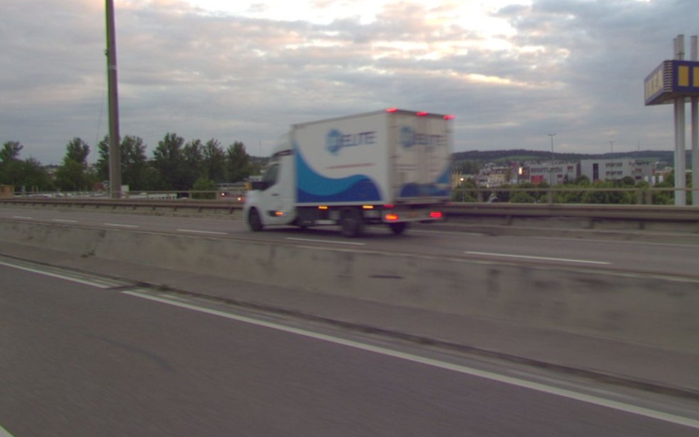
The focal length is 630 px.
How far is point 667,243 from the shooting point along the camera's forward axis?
42.0ft

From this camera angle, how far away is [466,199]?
47.2ft

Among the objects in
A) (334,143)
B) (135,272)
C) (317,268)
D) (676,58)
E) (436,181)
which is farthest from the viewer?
(676,58)

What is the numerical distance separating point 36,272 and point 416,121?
26.4ft

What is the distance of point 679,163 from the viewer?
60354 mm

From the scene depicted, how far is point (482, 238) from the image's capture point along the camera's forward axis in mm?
15378

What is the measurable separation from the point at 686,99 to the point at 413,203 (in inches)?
2543

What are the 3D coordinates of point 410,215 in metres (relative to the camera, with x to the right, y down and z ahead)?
(1.49, -0.06, 15.20)

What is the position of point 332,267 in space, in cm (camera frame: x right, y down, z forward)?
(-19, 60, 807)

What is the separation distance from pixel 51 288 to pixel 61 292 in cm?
67

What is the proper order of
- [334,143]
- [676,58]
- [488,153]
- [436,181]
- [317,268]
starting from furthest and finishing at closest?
[676,58] → [334,143] → [488,153] → [436,181] → [317,268]

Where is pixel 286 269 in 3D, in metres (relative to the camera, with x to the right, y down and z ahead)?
(-0.83, 0.66, 8.81)

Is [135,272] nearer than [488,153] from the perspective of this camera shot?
Yes

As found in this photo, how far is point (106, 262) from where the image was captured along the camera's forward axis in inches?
506

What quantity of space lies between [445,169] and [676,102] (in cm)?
5845

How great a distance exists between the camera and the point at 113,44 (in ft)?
167

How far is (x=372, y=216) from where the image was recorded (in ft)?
52.0

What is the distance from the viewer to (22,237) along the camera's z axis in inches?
689

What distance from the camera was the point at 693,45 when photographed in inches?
2360

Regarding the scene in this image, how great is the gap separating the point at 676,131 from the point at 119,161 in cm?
5310

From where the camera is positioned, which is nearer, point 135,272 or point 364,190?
point 135,272

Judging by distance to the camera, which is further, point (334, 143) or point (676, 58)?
point (676, 58)

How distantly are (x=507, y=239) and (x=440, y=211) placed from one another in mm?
1967
